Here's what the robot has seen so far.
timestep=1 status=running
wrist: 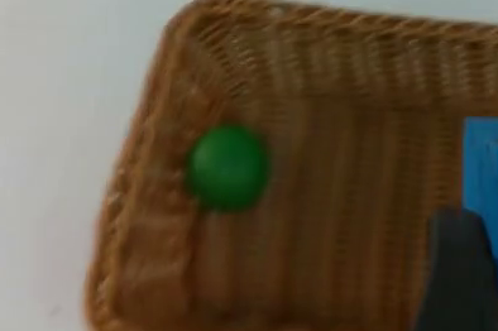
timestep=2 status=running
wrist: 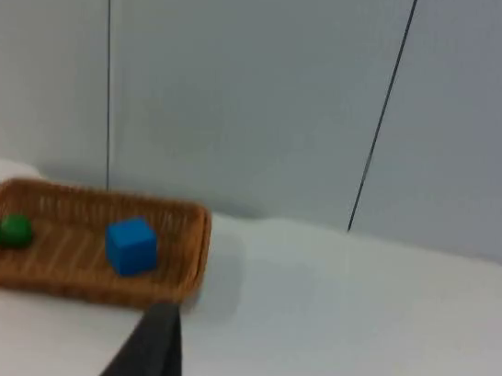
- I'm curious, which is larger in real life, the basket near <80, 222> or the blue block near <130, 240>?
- The basket.
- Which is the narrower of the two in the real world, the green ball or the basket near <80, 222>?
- The green ball.
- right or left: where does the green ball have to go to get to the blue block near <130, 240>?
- Right.
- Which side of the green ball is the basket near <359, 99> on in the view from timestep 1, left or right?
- Right.
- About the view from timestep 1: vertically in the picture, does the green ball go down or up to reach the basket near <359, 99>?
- Up.
